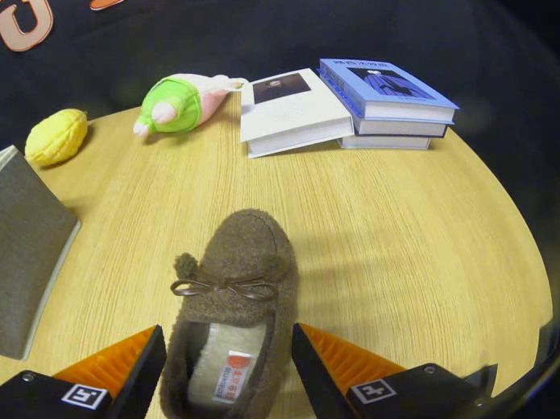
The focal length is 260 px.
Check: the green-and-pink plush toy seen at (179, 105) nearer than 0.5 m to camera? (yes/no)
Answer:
Yes
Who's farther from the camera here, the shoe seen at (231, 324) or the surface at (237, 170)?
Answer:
surface at (237, 170)
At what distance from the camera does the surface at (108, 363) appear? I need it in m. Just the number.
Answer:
0.078
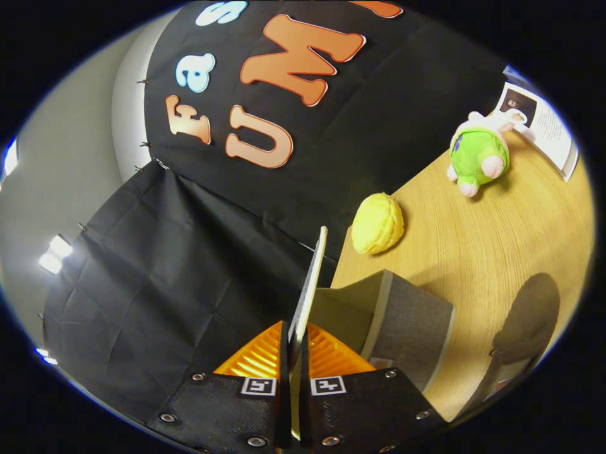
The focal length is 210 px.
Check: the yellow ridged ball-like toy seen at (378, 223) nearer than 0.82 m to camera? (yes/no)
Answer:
Yes
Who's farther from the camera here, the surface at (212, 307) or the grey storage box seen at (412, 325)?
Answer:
surface at (212, 307)
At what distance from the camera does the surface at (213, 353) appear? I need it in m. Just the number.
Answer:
0.669
